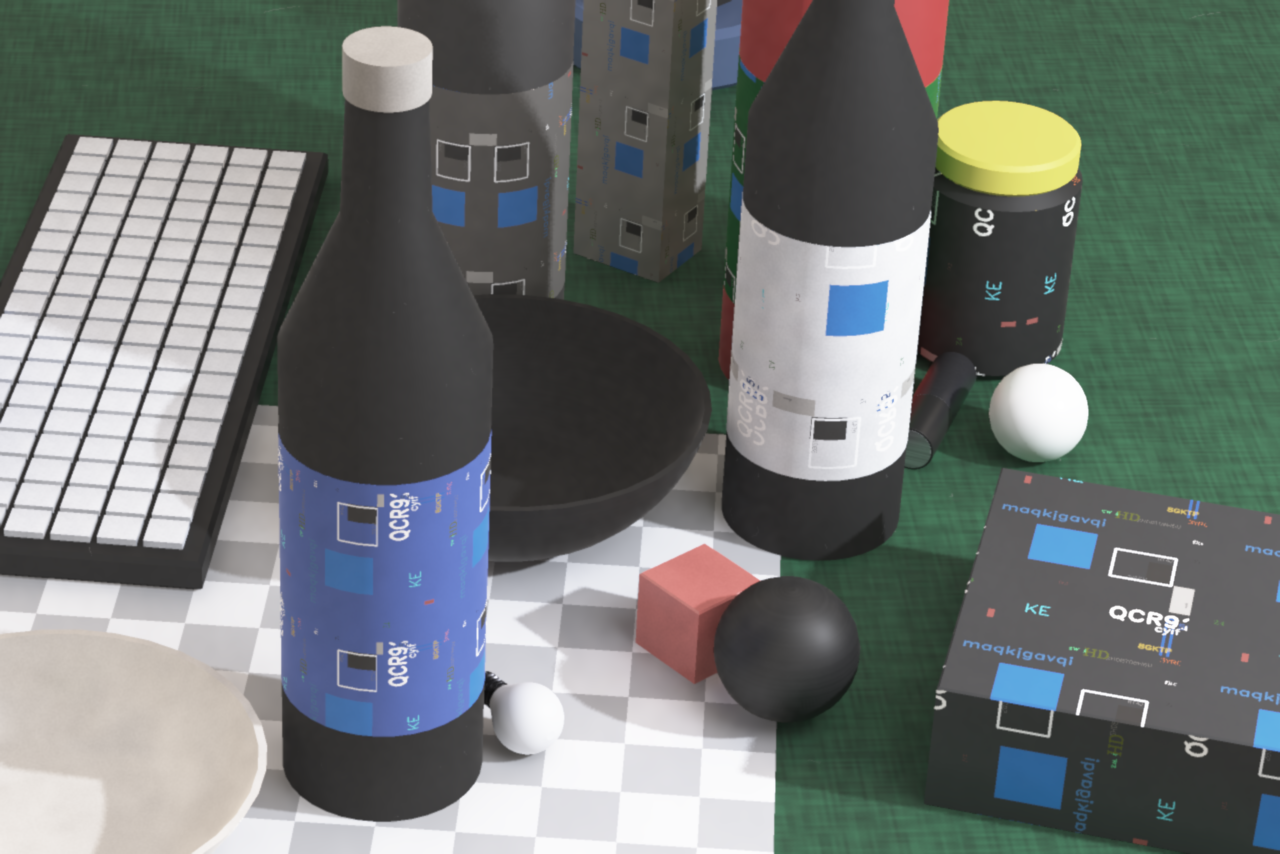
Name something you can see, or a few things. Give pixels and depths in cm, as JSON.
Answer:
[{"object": "keyboard", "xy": [141, 350], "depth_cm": 153.6}, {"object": "ball", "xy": [1038, 413], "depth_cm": 149.9}]

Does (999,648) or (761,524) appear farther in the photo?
(761,524)

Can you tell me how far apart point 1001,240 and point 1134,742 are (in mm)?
324

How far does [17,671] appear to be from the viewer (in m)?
1.317

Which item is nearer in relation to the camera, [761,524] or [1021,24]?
[761,524]

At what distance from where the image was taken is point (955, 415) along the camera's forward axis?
1.537m

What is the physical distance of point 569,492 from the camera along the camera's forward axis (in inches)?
58.26

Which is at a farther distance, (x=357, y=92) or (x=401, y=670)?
(x=401, y=670)

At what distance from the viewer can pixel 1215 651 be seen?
131.7 centimetres

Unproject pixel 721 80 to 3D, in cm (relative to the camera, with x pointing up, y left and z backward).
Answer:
(18.0, -4.2, -180.9)

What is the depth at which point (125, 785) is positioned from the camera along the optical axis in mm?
1299

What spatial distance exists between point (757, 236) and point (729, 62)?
1.415 ft

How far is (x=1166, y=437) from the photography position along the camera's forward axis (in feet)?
5.079

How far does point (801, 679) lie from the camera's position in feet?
4.343

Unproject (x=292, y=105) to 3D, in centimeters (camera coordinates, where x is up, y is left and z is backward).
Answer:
(16.4, 17.7, -177.9)

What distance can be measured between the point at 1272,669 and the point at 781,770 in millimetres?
189

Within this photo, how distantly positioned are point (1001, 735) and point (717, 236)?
1.482 ft

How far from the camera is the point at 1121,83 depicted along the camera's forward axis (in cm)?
184.3
